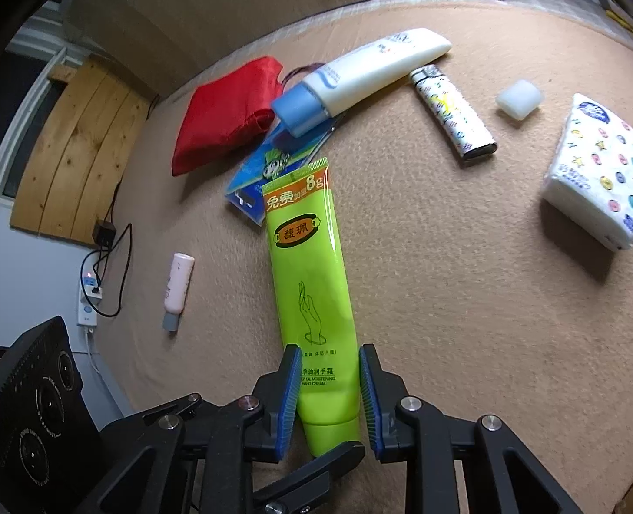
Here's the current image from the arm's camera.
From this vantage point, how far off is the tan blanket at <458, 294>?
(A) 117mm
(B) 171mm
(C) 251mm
A
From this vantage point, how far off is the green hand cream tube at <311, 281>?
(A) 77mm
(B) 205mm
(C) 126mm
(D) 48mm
C
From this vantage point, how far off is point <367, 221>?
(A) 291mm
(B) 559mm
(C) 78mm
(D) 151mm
D
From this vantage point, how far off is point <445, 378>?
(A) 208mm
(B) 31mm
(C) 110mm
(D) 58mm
C
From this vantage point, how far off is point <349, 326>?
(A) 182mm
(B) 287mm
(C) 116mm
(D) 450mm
C
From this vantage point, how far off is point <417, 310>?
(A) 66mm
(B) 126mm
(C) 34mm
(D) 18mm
B
